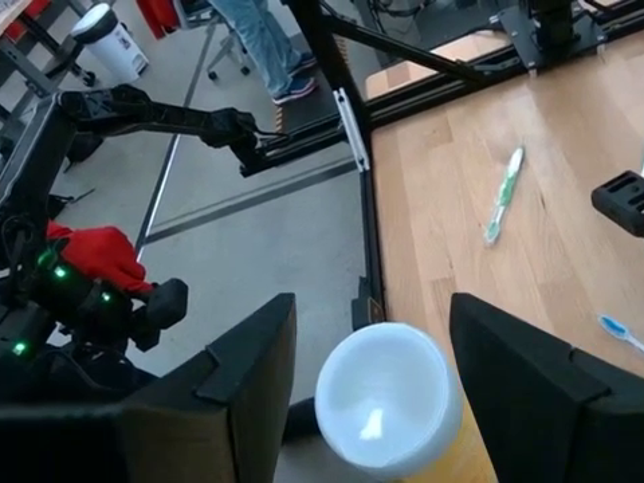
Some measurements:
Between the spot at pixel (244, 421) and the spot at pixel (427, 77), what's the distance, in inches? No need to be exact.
Roughly 34 in

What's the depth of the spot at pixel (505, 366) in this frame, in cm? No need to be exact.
Roughly 8 cm

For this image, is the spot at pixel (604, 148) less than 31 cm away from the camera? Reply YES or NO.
NO

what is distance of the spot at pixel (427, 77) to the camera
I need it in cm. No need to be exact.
Roughly 83 cm

